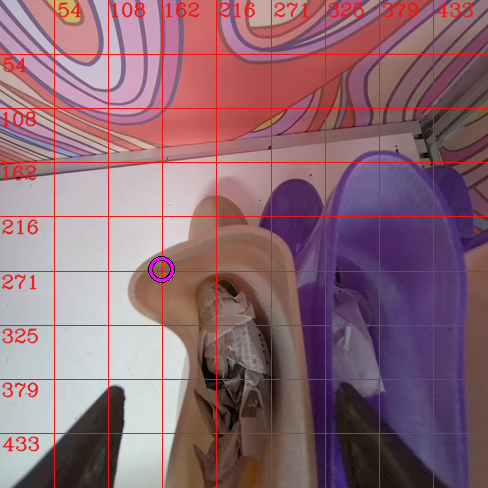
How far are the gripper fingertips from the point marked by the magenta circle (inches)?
2.1
